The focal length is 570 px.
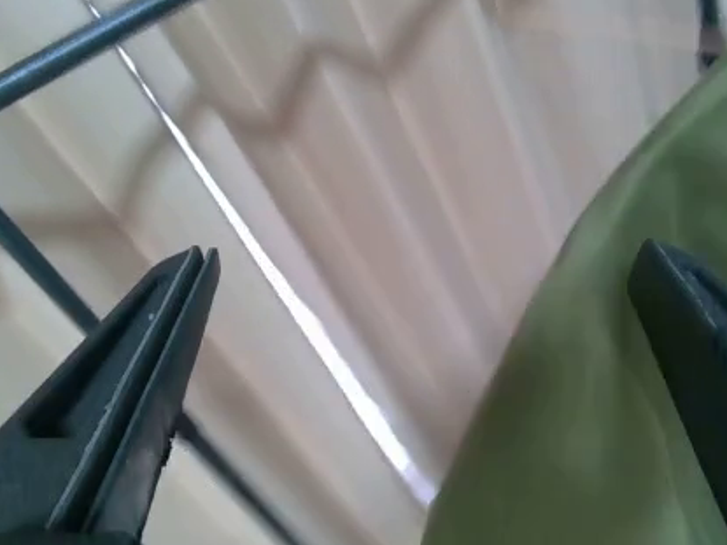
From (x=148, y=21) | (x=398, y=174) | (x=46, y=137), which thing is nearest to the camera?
(x=148, y=21)

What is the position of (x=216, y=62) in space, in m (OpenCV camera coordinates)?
(-0.173, -0.249, 0.695)

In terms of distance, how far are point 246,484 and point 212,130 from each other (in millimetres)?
415

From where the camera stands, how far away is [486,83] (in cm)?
80.4

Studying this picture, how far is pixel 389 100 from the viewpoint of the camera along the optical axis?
77.5 centimetres

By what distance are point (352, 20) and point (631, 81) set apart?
0.453 metres

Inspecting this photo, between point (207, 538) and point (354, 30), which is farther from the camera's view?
point (207, 538)

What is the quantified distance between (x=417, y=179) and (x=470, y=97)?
0.134 meters

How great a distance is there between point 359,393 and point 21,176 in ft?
1.764

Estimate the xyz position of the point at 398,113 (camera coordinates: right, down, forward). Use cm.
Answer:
(4.8, -21.5, 78.6)

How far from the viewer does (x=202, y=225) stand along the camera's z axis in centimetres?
72.6

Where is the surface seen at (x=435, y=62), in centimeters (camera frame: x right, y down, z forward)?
(9.5, -27.8, 76.8)

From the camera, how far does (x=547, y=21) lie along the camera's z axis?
801 millimetres

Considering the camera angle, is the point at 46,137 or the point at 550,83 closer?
the point at 46,137

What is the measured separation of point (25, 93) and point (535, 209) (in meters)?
0.704

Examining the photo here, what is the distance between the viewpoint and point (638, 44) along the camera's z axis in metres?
0.856

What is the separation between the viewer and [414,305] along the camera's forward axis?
36.40 inches

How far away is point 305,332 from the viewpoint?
2.713 feet

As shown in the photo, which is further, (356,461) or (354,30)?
(356,461)

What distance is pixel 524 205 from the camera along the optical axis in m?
0.907

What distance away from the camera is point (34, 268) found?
51.6cm

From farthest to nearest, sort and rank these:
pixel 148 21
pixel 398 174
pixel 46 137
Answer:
pixel 398 174, pixel 46 137, pixel 148 21

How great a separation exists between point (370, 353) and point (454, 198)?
0.264m
